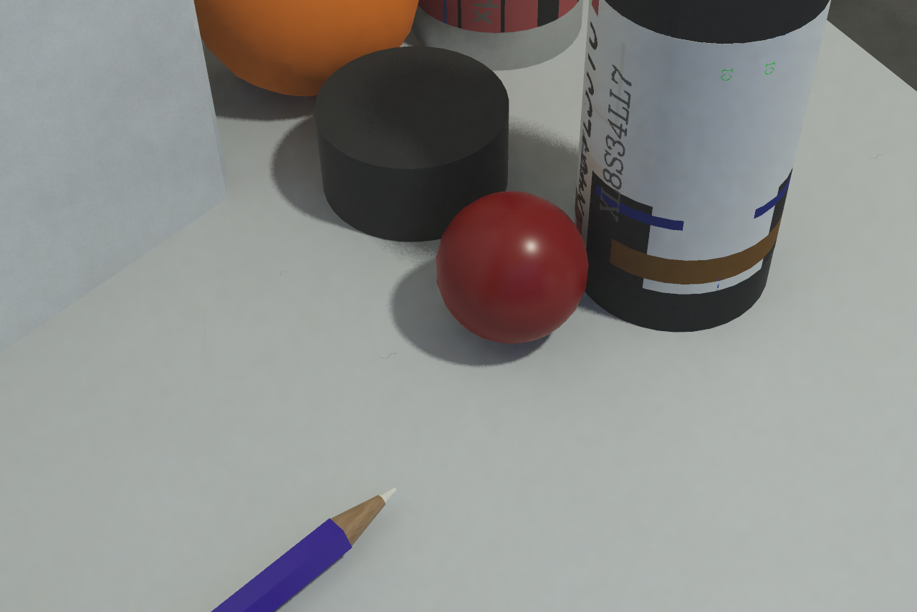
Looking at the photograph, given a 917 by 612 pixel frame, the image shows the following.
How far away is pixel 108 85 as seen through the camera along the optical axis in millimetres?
335

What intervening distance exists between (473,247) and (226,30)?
116mm

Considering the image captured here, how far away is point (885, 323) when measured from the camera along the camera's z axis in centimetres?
35.5

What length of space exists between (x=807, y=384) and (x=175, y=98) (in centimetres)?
18.4

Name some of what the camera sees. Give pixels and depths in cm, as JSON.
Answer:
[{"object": "ball", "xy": [511, 267], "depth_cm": 32.4}]

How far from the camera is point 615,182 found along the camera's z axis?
326mm

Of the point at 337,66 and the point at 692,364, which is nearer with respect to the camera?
the point at 692,364

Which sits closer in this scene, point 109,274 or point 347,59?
point 109,274

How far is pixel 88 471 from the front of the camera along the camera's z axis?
32.6 cm

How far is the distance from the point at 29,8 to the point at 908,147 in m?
0.259

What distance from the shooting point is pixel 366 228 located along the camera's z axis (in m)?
0.379

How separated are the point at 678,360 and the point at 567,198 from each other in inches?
2.69

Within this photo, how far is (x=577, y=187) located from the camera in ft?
1.156

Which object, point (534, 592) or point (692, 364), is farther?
point (692, 364)

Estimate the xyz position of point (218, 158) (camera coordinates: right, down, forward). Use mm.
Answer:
(-70, -43, 381)

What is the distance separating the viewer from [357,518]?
0.306 m

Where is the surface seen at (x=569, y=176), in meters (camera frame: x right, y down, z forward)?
(0.033, -0.039, 0.397)

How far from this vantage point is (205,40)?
0.405m
